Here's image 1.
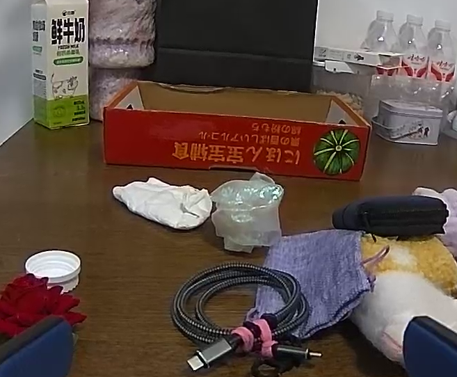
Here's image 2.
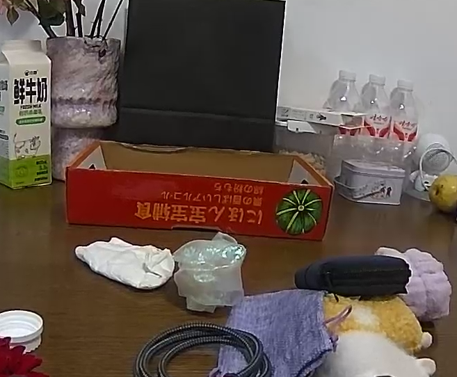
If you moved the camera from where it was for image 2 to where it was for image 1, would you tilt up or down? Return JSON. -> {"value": "down"}
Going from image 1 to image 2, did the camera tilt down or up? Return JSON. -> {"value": "up"}
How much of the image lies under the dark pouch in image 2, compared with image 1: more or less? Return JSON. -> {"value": "less"}
